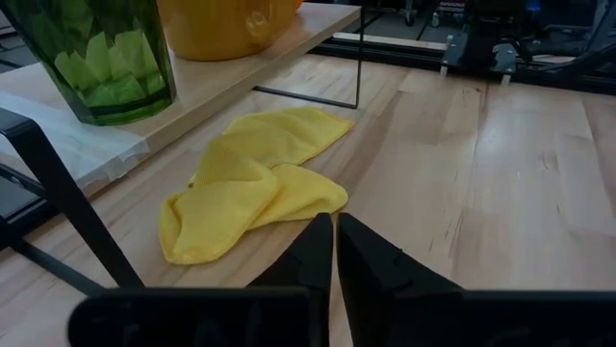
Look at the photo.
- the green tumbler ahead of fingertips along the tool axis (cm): 7.8
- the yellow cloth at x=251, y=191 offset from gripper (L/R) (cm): left 6.5
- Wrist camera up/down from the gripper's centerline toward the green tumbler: up
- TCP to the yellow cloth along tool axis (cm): 17.0
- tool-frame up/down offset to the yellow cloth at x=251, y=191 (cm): down 5.5
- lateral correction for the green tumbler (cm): left 12.2
